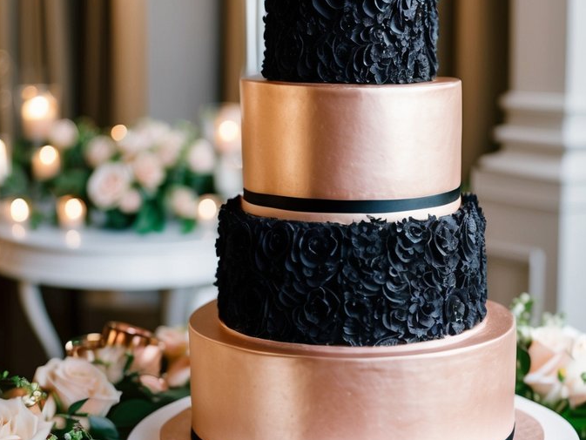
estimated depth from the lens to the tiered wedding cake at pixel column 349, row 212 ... 1.568 metres
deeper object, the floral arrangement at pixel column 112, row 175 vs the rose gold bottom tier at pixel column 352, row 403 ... the floral arrangement
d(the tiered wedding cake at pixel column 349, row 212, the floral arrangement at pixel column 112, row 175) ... 1.723 metres
